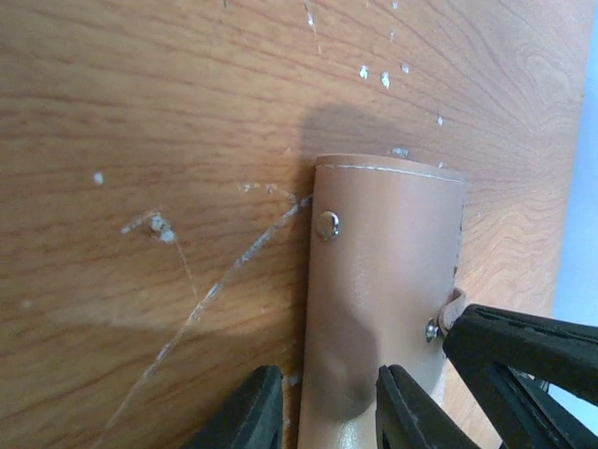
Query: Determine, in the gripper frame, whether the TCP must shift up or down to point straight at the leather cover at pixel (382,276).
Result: It's up in the gripper's frame.
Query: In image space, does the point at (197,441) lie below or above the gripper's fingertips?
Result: In the photo, the point at (197,441) is below the gripper's fingertips.
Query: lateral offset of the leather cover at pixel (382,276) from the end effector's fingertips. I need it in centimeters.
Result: Just about 1.3 centimeters right.
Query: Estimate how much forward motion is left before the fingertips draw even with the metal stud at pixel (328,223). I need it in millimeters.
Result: 13 millimeters forward.
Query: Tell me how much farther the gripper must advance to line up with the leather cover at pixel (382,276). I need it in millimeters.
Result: Close to 11 millimeters.
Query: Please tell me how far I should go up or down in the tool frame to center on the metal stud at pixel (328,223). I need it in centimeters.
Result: It's 3.8 centimeters up.
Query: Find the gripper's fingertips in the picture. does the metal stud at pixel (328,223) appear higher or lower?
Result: In the picture, the metal stud at pixel (328,223) appears higher than the gripper's fingertips.
